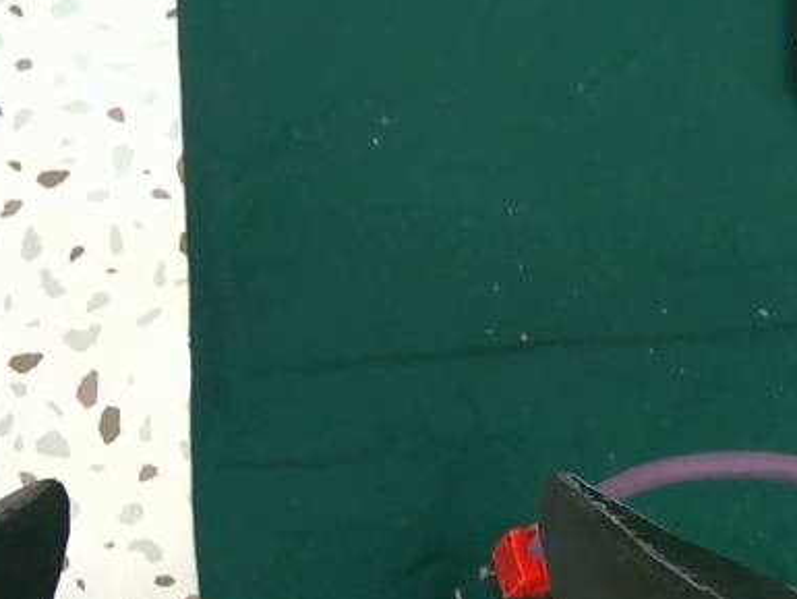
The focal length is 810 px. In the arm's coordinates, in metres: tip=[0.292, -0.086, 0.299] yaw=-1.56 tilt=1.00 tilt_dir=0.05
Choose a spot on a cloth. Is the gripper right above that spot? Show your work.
Cloth: at (535, 218)
Where the gripper would land: (356, 485)
Gap right in the image ≈ 0.098 m
Gap up in the image ≈ 0.145 m
Image right, in the arm's axes = (cos(yaw), sin(yaw)) = (cos(-1.56), sin(-1.56)) = (0.011, -1.000)
Image up, in the arm's axes = (-sin(yaw), cos(yaw)) = (1.000, 0.011)
Move = gap right * image right + gap up * image up = 0.098 * (0.011, -1.000) + 0.145 * (1.000, 0.011) = (0.146, -0.096) m
New position = tip + move = (0.292, -0.086) + (0.146, -0.096) = (0.438, -0.182) m
Length of the move = sqrt(0.146^2 + (-0.096)^2) = 0.175 m
Lined up (within 0.02 m)? 0.175 >= 0.02, so no
